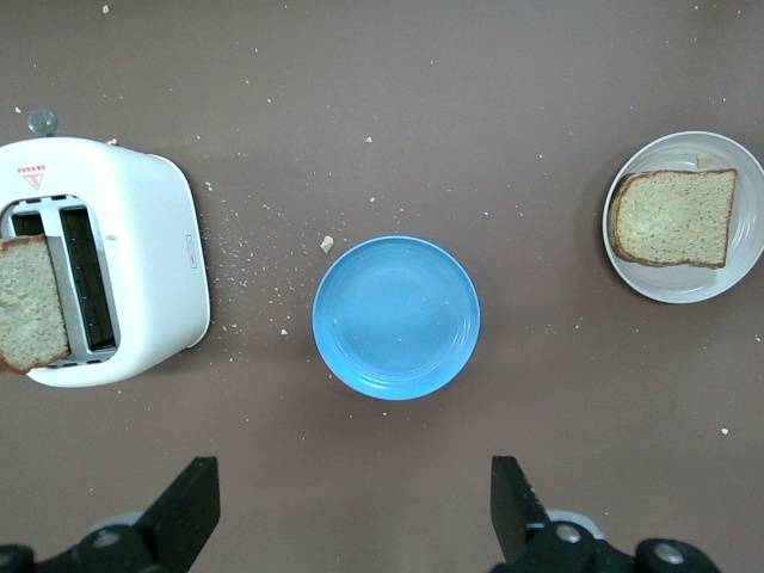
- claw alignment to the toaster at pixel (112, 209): left: 224 millimeters; up: 112 millimeters
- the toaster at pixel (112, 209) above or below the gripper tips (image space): above
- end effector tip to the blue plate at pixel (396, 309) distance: 401 millimeters
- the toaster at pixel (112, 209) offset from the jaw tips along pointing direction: 239 millimeters
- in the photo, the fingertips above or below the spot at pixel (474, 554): above
